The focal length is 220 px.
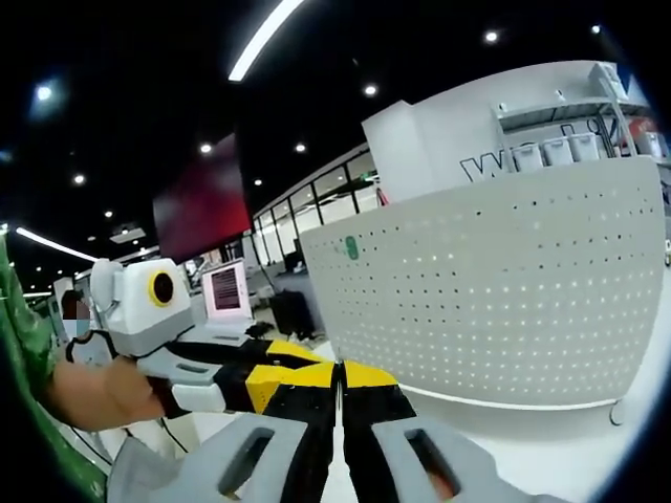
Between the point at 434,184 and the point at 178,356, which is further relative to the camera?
the point at 434,184

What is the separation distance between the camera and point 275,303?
2.69 m

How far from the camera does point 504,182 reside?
0.20 m

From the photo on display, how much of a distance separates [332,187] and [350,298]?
4220 mm

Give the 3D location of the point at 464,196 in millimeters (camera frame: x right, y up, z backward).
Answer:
(160, 80, -241)

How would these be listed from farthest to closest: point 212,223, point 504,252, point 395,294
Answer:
point 212,223, point 395,294, point 504,252

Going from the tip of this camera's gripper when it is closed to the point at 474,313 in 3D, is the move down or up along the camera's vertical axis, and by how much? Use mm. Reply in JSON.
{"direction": "down", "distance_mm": 23}

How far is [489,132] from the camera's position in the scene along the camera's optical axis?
1.77m

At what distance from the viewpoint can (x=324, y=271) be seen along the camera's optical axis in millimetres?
492

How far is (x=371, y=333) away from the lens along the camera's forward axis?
43.4 cm

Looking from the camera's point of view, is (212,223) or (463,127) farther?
(463,127)

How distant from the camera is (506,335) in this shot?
0.23 meters

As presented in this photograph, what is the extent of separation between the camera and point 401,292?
1.172 feet

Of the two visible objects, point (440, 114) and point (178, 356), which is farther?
point (440, 114)

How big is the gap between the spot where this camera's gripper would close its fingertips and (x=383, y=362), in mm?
356

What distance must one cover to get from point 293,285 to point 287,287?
14.1 cm

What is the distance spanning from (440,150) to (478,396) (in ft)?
8.92

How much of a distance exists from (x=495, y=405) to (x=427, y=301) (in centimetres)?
24.5

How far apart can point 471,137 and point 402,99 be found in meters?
1.02

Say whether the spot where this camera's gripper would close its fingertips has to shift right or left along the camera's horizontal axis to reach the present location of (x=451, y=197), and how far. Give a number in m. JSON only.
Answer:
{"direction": "right", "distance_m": 0.135}

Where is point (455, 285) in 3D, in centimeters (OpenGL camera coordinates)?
(16.5, -3.7, -28.2)

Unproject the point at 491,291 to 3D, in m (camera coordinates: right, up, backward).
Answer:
(0.203, -0.043, -0.244)

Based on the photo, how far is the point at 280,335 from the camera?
2.86 m

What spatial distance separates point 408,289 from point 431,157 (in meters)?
2.59

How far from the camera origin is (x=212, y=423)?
0.36 metres

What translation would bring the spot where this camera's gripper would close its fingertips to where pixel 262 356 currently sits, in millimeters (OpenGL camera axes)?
(-63, -11, -7)

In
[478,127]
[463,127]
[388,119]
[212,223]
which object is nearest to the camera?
[212,223]
